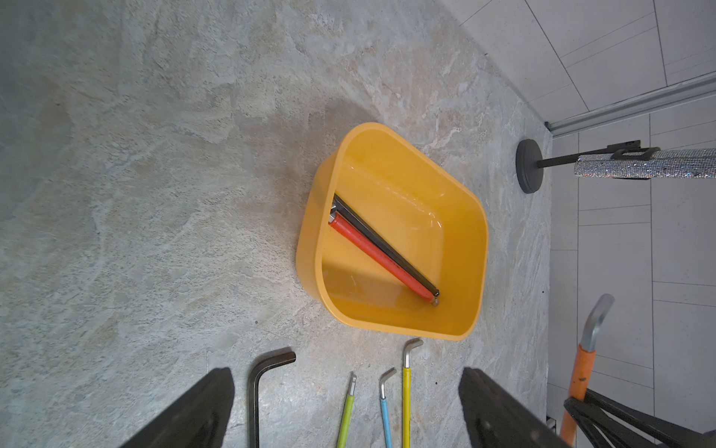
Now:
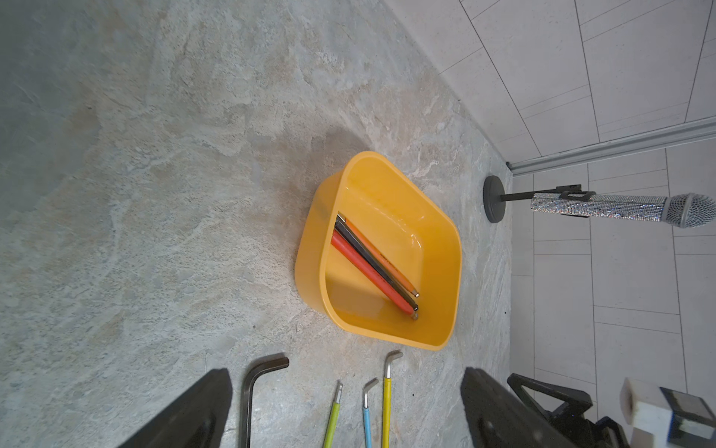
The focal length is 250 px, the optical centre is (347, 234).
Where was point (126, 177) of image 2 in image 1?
[106, 175]
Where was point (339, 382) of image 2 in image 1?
[352, 374]
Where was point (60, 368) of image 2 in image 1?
[58, 373]
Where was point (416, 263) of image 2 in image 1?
[435, 245]
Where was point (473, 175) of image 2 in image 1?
[503, 141]
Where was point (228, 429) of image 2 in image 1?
[236, 425]
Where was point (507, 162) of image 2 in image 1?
[545, 122]
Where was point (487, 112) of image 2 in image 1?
[519, 65]
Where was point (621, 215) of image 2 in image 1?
[694, 174]
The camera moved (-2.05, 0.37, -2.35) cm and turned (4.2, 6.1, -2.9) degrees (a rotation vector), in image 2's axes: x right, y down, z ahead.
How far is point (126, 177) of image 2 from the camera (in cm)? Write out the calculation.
Match in image 1: (106, 175)
Lens distortion: small
Corrected for the turn = (106, 175) rotated by (-4.2, -6.1, 2.9) degrees = (57, 174)
Parallax in x = 57 - 126 = -69 px
Pixels from centre = 57 - 347 = -290 px
Depth = (focal length · move right - pixels from centre · move ahead) / parallax = (250 · (-2.05) - (-290) · (-2.35)) / (-69) = (-512.5 - 681.5) / (-69) = -1194 / (-69) = 17.3 cm
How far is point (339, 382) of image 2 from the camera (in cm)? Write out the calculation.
Match in image 1: (352, 374)
Lens distortion: small, but non-square pixels can throw off triangulation
Depth ≈ 28.3 cm
